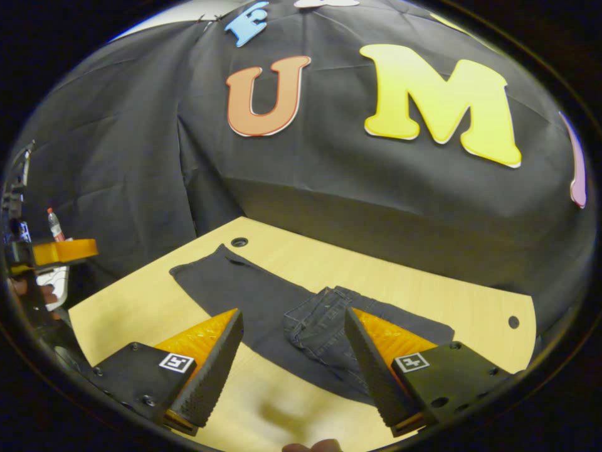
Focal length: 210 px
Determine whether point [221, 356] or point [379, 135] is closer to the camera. point [221, 356]
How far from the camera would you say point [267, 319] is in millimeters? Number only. 332
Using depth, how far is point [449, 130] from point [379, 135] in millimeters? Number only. 158
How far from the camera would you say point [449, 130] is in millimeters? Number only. 275
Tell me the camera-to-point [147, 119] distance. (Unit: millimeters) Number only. 470
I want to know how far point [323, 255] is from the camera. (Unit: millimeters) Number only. 550
